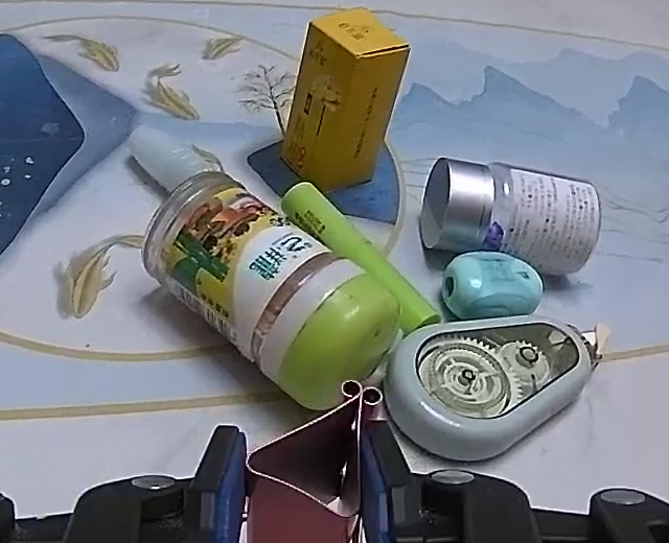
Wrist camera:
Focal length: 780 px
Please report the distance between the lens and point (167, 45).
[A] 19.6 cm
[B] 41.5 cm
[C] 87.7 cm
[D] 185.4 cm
[B] 41.5 cm
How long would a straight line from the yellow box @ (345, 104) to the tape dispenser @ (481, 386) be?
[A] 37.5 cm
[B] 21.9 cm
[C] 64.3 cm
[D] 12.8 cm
[D] 12.8 cm
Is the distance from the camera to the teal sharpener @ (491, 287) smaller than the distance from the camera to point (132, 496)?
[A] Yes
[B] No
[B] No
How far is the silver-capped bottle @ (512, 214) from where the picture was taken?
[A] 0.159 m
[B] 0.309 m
[B] 0.309 m
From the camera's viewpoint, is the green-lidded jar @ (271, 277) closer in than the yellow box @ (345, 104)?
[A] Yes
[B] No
[A] Yes
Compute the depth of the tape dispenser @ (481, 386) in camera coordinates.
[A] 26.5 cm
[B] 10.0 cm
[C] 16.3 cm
[A] 26.5 cm
